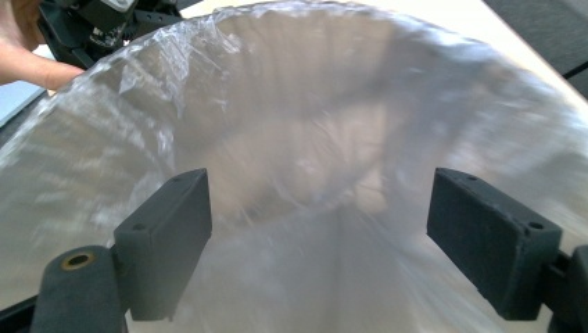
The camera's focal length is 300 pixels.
Along the viewing direction, how far away is point (18, 31)?
A: 0.125 m
B: 0.198 m
Answer: B
Along the viewing direction, how far away is point (559, 58)?
A: 1.971 m
B: 1.157 m
Answer: B
Along the viewing direction, how far away is point (183, 14)?
A: 0.302 m
B: 0.438 m
Answer: B
